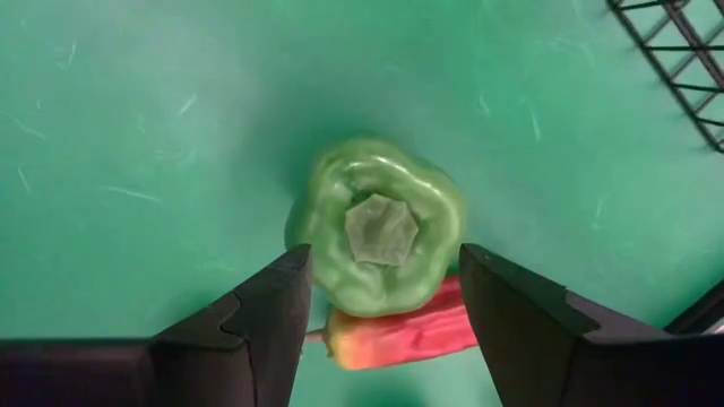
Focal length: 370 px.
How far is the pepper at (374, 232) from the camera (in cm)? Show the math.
Actual span ≈ 6.8 cm
Opposite edges: (337, 306), (411, 160)
Span in the image = sqrt((411 - 337)^2 + (306 - 160)^2) = 164 px
Distance from the camera = focal length * actual span / span in the image = 370 * 6.8 / 164 = 15.3 cm
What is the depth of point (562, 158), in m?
0.224
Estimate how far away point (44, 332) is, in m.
0.217
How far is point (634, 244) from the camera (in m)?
0.242
